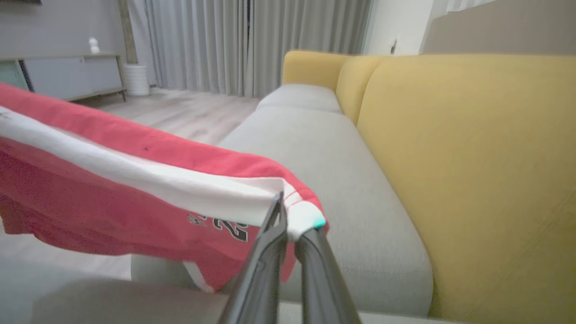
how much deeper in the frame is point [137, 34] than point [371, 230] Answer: Roughly 236 cm farther from the camera.
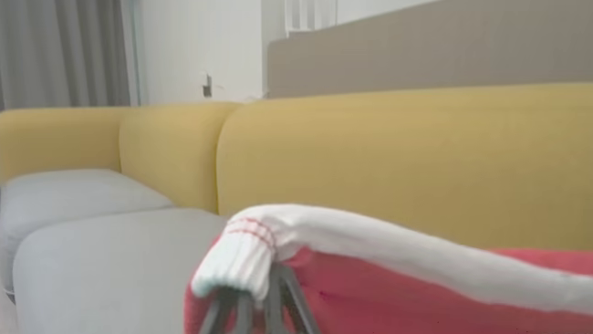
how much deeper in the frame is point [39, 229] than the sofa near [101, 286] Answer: Roughly 42 cm farther from the camera.
